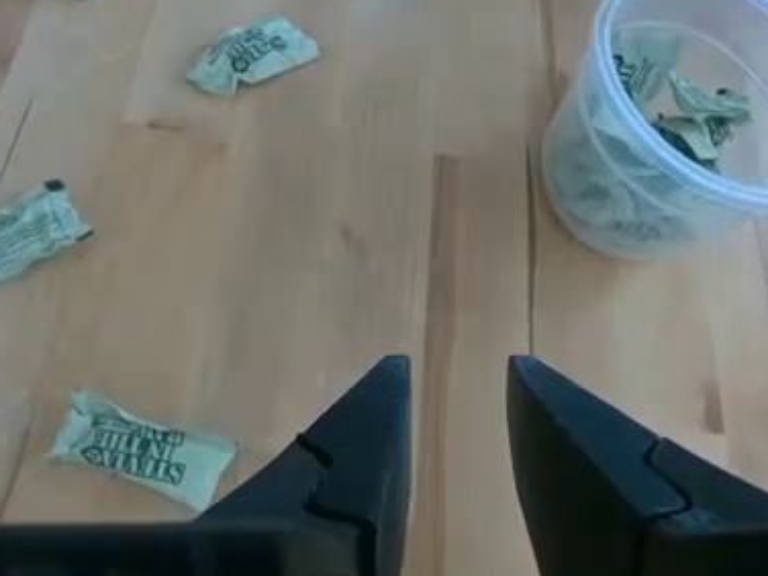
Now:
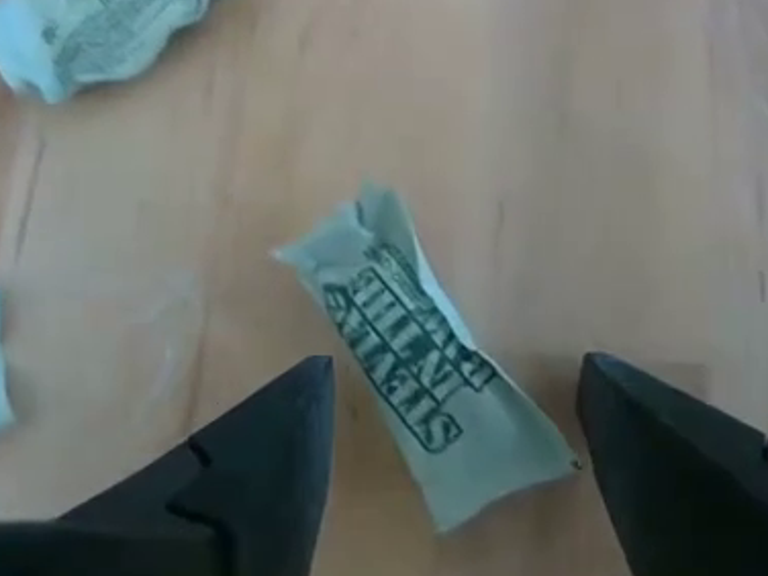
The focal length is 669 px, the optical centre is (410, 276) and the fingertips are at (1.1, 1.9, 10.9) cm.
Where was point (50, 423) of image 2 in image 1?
out of view
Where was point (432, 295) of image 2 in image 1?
[138, 422]
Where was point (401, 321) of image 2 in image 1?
[129, 440]
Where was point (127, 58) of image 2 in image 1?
[0, 267]
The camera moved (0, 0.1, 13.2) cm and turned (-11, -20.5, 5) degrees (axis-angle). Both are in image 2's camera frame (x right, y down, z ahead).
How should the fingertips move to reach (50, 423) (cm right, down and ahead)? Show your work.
In image 1: out of view, so can't triangulate
Depth by eye ≈ 12.0 cm
Right of the camera = (x − centre x) × depth / focal length = (50 − 410) × 12.0 / 669 = -6.5 cm
Down from the camera = (y − centre y) × depth / focal length = (423 − 276) × 12.0 / 669 = 2.6 cm
Offset = (right, down, depth) − fingertips = (-6.5, 2.6, 12.0) − (1.1, 1.9, 10.9) = (-7.6, 0.7, 1.1) cm
Would the fingertips close on that exact spot? no
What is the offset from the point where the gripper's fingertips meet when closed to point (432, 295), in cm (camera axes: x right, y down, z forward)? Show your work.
In image 1: (138, 422)
Lens distortion: too large to triangulate
Depth by eye ≈ 10.8 cm
Right of the camera = (x − centre x) × depth / focal length = (432 − 410) × 10.8 / 669 = 0.4 cm
Down from the camera = (y − centre y) × depth / focal length = (295 − 276) × 10.8 / 669 = 0.3 cm
Offset = (right, down, depth) − fingertips = (0.4, 0.3, 10.8) − (1.1, 1.9, 10.9) = (-0.7, -1.6, -0.1) cm
Would the fingertips close on that exact spot? maybe
